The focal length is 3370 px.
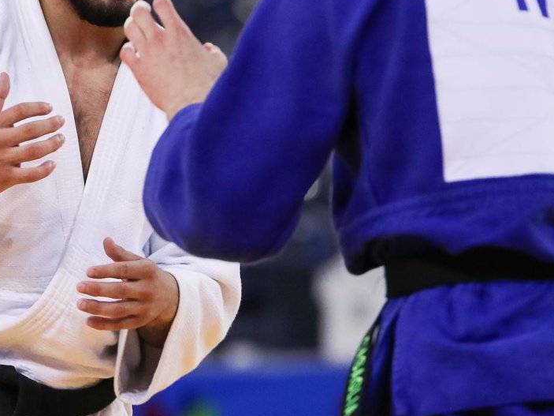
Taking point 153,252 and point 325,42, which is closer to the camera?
point 325,42

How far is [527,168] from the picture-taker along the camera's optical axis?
494 cm

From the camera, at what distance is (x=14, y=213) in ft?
20.5

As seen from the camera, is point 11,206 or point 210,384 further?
point 210,384

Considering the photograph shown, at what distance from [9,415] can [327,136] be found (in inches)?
52.6

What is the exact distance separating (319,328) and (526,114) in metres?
14.5

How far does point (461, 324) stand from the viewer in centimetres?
488

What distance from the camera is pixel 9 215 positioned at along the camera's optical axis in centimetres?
625

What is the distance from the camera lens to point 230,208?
4958mm

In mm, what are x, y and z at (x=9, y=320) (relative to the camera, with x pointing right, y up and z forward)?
(-491, -205, 6180)

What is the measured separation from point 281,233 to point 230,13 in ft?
72.4

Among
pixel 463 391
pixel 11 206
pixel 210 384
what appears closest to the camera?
pixel 463 391

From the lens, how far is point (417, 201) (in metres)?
4.95

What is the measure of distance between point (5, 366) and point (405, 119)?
4.78 feet

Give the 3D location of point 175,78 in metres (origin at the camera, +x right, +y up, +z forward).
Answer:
(-0.17, 0.21, 5.56)

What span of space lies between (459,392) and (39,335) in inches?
61.9

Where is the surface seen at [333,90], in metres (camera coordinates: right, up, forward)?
(0.08, 0.17, 4.97)

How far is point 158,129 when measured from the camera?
22.0 ft

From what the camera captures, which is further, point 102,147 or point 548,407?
point 102,147

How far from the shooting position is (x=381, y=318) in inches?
201

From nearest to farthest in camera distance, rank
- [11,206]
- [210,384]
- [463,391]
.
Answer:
1. [463,391]
2. [11,206]
3. [210,384]

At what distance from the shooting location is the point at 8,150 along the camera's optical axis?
569 centimetres

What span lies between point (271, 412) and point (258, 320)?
4.13m
